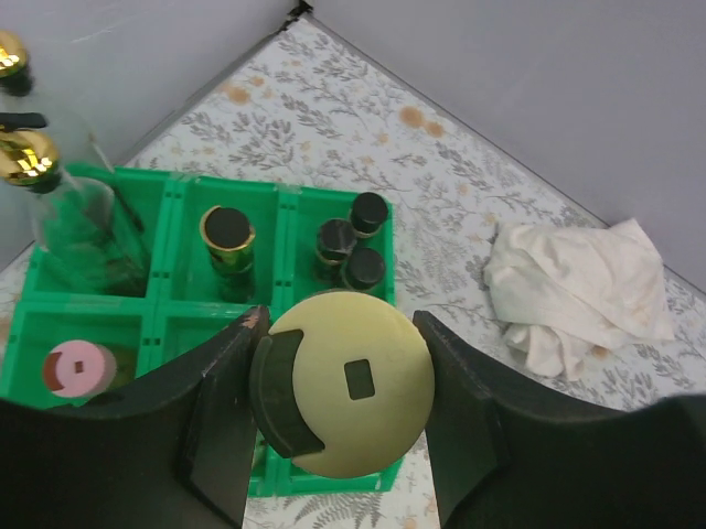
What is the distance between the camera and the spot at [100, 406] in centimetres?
6.9

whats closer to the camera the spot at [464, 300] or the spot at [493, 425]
spot at [493, 425]

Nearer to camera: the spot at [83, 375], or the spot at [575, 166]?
spot at [83, 375]

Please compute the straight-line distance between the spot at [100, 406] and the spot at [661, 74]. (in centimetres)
63.4

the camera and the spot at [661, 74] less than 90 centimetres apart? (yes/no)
Yes

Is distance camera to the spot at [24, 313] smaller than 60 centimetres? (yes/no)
Yes

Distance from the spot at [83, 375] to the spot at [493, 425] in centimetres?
37.5

